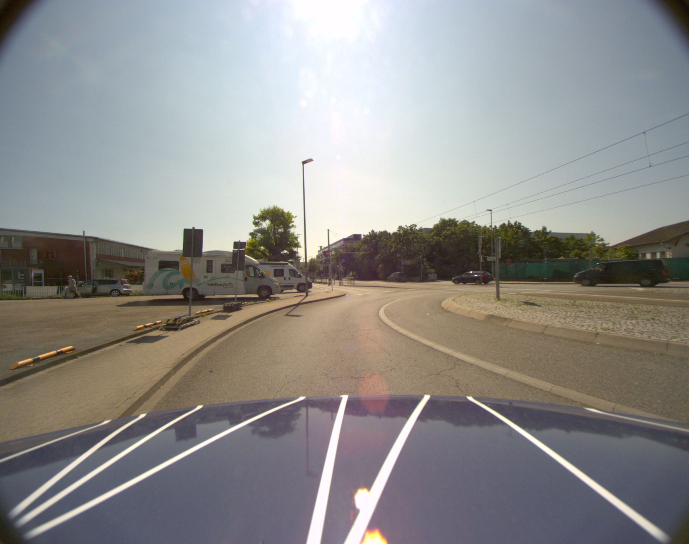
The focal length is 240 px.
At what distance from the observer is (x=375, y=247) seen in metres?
66.0

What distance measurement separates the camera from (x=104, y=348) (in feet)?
16.9

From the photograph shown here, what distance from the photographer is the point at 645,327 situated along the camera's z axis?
5264 mm

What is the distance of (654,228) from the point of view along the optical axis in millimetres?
40460

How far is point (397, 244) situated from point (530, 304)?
127 ft

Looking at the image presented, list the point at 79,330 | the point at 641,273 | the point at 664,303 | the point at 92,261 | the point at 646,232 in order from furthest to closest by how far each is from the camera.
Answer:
the point at 646,232 → the point at 92,261 → the point at 641,273 → the point at 664,303 → the point at 79,330

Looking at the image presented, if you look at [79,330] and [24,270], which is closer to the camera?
[79,330]

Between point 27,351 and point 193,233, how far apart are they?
4215 mm

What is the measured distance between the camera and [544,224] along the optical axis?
55236 mm

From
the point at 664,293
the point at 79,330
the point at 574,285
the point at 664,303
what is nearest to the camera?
the point at 79,330

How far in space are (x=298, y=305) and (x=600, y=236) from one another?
80.9m

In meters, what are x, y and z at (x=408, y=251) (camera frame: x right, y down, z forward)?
(13.00, -4.89, 50.08)

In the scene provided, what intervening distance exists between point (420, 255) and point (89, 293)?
4967cm

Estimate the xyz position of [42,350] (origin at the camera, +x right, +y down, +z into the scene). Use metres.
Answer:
(-6.12, 1.52, 4.88)

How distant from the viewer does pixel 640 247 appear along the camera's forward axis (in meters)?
32.9

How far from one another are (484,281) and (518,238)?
2645 centimetres

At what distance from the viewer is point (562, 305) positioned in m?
9.06

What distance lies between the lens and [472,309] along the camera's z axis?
823 cm

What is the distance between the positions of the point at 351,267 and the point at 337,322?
68226mm

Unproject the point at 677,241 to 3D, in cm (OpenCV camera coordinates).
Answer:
(3666, -366, 2678)

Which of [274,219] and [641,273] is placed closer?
[641,273]

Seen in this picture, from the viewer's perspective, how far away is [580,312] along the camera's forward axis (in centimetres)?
732

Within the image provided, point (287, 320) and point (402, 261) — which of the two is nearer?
point (287, 320)
